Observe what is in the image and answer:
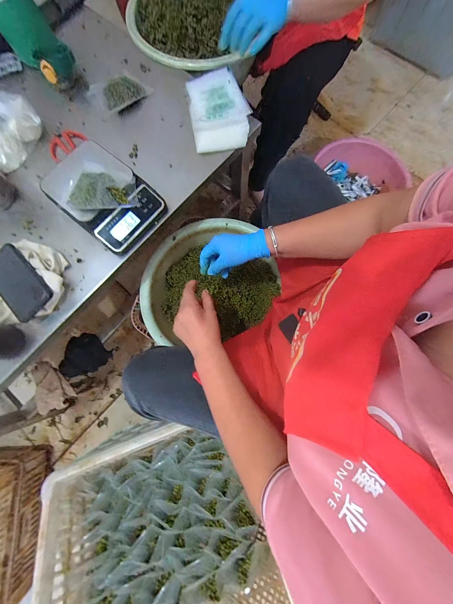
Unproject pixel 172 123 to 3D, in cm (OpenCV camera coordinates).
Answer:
(-12.7, -42.1, 54.7)

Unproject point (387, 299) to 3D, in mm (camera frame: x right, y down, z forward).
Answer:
(141, -3, 203)

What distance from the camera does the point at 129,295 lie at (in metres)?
0.93

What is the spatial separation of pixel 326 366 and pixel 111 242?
444mm

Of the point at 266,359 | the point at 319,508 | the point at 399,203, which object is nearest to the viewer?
the point at 319,508

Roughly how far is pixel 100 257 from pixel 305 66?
99.6cm

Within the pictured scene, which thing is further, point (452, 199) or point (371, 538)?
point (452, 199)

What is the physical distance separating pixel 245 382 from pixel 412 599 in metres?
0.29

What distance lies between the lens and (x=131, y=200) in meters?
0.45

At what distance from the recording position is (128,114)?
1.820 ft

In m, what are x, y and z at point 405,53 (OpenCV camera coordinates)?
(0.950, -1.318, 1.231)

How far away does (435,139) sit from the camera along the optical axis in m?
1.09

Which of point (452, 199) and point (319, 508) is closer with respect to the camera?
point (319, 508)

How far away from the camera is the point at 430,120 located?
111.7 cm

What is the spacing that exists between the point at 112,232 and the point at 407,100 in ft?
5.08

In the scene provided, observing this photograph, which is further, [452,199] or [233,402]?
[233,402]

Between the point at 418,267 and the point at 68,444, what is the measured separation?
3.590 ft

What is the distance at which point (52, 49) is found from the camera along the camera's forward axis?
1.728 feet

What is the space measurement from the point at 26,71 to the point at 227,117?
0.55 m

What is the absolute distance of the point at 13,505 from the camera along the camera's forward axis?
674 millimetres

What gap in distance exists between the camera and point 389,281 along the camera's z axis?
21.1cm

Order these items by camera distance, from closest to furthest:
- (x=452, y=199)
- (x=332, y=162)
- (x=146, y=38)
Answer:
(x=452, y=199), (x=146, y=38), (x=332, y=162)

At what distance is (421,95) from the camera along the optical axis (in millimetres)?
1151
